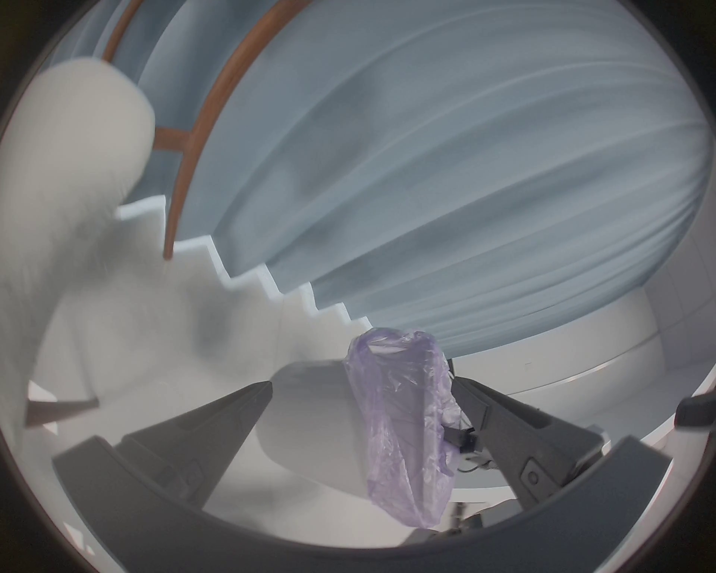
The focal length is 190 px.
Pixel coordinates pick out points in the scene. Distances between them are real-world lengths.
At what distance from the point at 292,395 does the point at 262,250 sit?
0.472m

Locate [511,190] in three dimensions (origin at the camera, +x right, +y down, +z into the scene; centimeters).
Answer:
(39.9, -25.1, 38.6)

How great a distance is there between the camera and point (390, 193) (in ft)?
1.267

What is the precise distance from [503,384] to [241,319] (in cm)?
251.8

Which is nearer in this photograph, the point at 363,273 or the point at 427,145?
the point at 427,145

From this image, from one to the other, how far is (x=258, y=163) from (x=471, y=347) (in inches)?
85.37

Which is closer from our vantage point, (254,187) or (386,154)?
(386,154)

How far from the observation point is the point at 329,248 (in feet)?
1.631

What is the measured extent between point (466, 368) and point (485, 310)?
149.6 cm

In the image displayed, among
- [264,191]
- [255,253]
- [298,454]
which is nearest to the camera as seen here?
[264,191]

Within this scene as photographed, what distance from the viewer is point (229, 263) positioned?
48.3 centimetres

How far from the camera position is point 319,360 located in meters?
0.726

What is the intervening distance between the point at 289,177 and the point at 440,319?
0.997 meters

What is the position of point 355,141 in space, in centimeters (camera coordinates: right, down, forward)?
(-0.4, -22.3, 25.5)

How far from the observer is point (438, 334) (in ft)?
4.169

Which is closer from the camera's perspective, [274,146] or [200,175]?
[200,175]

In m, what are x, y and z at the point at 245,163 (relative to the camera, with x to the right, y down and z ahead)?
(-0.225, -0.245, 0.310)

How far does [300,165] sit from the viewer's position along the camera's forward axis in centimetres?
30.6

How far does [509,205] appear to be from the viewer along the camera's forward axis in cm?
40.4

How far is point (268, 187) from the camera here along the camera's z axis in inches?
13.74

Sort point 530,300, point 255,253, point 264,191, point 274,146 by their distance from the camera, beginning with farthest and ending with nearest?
point 530,300 → point 255,253 → point 264,191 → point 274,146

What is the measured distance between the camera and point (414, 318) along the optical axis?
1001mm

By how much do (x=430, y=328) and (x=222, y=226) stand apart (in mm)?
1169
